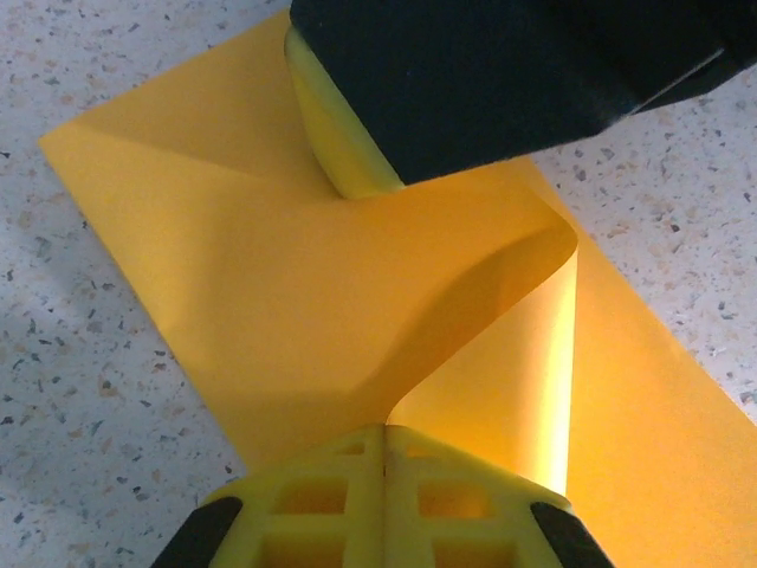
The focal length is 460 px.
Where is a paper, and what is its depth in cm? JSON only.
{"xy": [438, 307], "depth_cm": 11.1}
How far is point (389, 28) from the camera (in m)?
0.069
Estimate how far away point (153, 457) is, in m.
0.104
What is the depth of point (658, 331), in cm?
11.2
